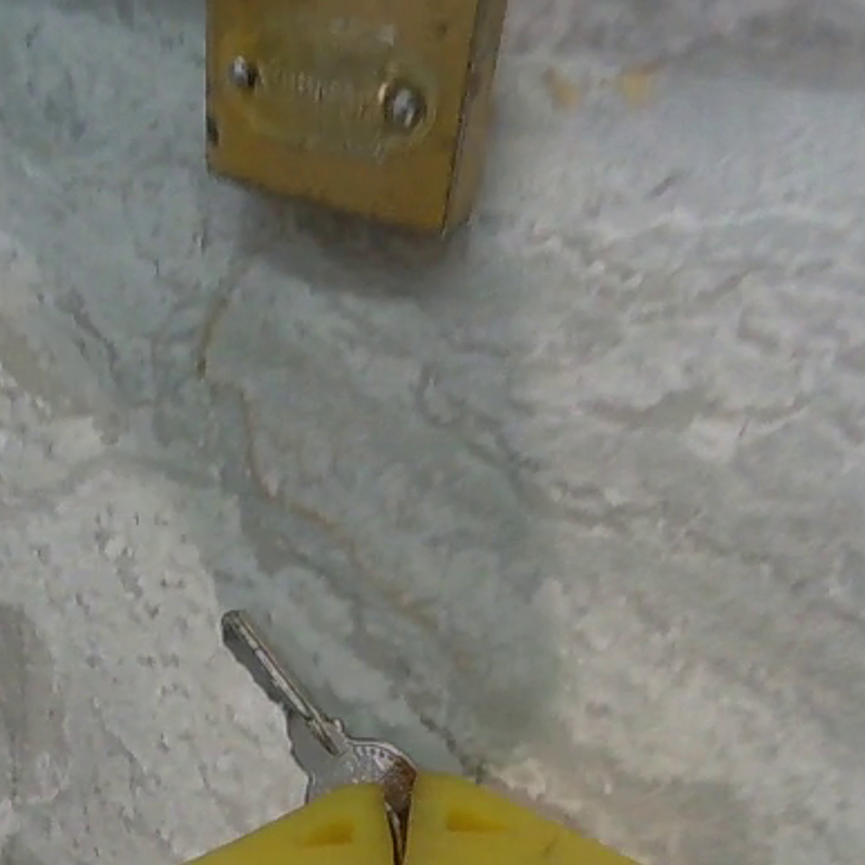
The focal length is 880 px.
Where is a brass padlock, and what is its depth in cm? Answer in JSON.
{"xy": [347, 68], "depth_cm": 8.4}
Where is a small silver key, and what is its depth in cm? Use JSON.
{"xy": [331, 756], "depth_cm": 10.3}
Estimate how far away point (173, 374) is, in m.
0.110
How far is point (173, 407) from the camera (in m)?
0.110
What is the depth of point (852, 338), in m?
0.086
